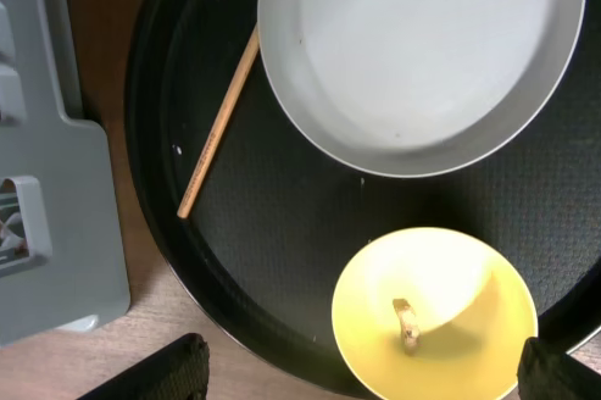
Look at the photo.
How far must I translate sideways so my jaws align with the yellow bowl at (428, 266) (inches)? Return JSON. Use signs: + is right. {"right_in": 2}
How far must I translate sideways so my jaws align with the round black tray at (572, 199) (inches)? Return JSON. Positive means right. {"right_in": 5}
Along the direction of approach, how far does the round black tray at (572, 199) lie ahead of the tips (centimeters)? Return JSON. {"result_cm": 16}
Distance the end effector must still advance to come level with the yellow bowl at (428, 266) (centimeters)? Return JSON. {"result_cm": 16}
